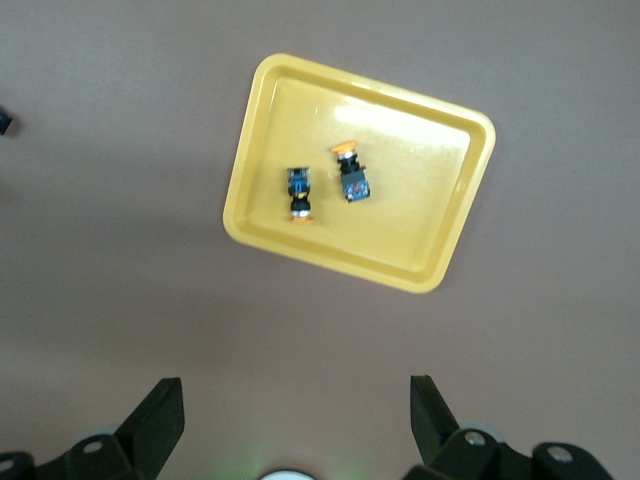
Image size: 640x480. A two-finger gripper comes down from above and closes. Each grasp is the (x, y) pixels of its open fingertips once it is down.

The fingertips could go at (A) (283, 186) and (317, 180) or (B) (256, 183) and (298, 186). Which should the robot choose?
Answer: A

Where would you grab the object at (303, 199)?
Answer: [[284, 195], [317, 195]]

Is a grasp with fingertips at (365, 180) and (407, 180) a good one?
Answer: No

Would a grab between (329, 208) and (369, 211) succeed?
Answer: No

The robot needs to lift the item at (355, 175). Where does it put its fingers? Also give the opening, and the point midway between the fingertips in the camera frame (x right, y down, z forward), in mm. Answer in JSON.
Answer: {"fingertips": [[333, 176], [371, 165]], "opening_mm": 57, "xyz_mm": [42, -100, 548]}

